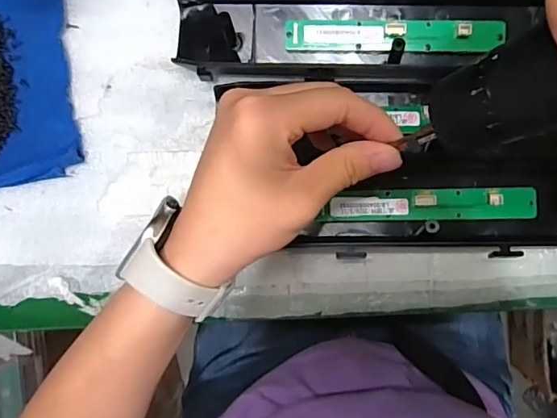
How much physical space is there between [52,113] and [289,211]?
7.76 inches

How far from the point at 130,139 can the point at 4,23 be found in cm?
11.6

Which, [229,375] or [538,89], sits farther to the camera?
[229,375]

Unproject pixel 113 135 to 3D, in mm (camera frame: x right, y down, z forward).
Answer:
(-110, -50, 328)

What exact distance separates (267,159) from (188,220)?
0.05 m

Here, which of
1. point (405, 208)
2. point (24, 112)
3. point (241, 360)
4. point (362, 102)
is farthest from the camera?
point (241, 360)

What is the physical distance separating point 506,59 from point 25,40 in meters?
0.31

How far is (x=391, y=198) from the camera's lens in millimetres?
301

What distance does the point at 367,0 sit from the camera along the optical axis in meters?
0.31

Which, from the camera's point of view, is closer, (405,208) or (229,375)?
(405,208)

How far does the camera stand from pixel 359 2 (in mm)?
310

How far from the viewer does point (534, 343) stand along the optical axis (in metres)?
0.89

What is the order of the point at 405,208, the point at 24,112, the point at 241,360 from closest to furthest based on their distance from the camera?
the point at 405,208 < the point at 24,112 < the point at 241,360

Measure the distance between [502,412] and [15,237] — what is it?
1.527 feet

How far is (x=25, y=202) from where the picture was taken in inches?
13.14

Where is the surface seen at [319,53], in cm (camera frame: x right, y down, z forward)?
(2.7, -10.1, 31.2)

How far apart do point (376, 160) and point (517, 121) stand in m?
0.08

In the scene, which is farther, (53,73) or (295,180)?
(53,73)

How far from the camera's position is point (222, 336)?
54.4 centimetres

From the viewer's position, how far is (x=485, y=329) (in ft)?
1.73

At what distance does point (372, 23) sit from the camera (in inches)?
11.95

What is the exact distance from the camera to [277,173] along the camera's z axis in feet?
0.71

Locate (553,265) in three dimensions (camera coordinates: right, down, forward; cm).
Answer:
(17.8, 3.6, 30.4)
